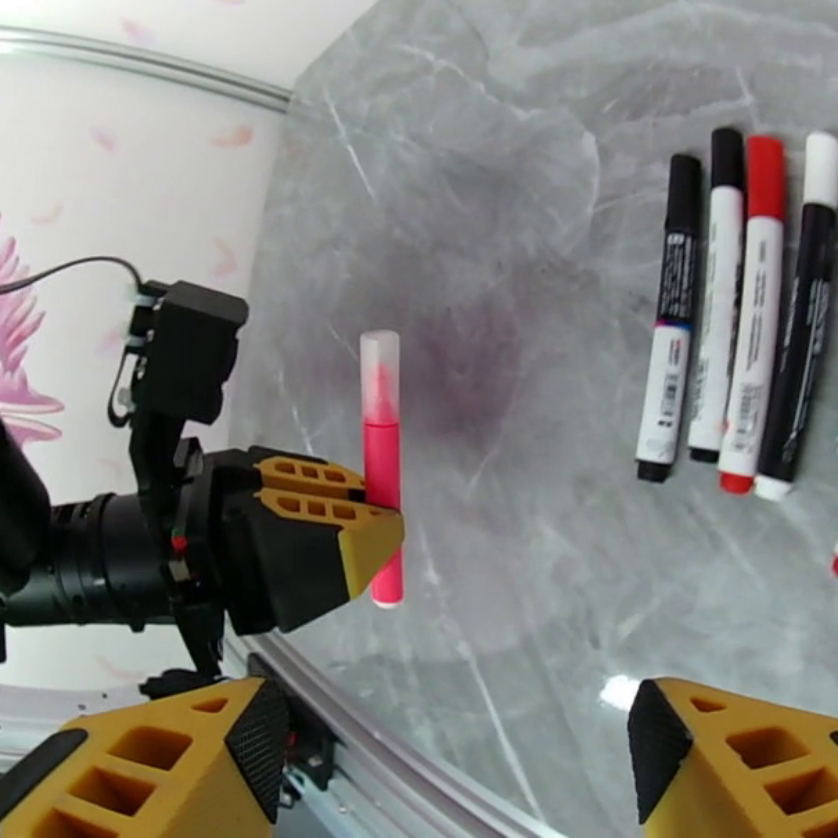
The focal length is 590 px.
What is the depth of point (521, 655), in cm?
29.2
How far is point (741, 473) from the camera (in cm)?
19.8
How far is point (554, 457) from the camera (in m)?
0.292
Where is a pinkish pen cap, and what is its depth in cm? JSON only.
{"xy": [378, 348], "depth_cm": 22.9}
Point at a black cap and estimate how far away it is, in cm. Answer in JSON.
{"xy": [725, 137], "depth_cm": 21.0}
